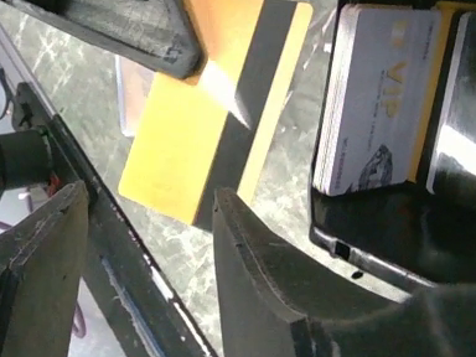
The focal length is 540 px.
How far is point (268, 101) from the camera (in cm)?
18.4
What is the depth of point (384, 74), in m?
0.24
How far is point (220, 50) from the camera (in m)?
0.20
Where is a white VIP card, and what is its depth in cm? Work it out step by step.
Pixel: (387, 42)
Endpoints: (367, 188), (394, 8)
Apparent size = sqrt((394 - 367)^2 + (188 - 8)^2) = 182 px
Actual size ≈ 8.5 cm
Distance from the camera = focal length * actual size / apparent size = 540 * 8.5 / 182 = 25.2 cm
